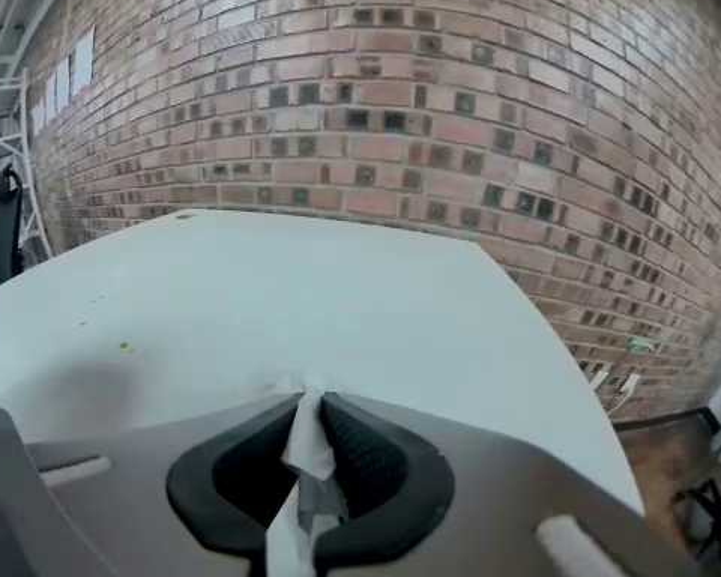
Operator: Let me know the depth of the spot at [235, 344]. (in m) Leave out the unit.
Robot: 0.150
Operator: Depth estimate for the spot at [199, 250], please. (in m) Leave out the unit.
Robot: 0.286
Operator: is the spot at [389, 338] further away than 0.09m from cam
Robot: Yes.
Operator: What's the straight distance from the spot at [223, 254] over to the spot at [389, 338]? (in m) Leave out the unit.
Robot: 0.257
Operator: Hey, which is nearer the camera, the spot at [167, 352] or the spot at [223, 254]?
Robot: spot at [167, 352]
